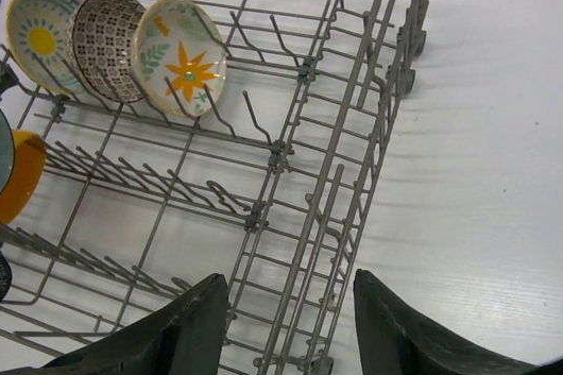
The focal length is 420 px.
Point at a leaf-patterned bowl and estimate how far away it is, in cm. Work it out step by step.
Pixel: (178, 51)
Edge pixels: (163, 109), (198, 5)
Apparent size = √((198 - 163)² + (109 - 5)²) = 110 px
Physical size ≈ 11.6 cm
Depth = focal length × physical size / apparent size = 420 × 11.6 / 110 = 44.3 cm
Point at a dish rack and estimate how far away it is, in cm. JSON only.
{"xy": [294, 203], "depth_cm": 45.9}
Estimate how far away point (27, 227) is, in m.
0.508
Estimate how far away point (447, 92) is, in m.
0.479
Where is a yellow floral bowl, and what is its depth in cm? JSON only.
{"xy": [41, 9], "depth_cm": 48.1}
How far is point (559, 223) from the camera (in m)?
0.424
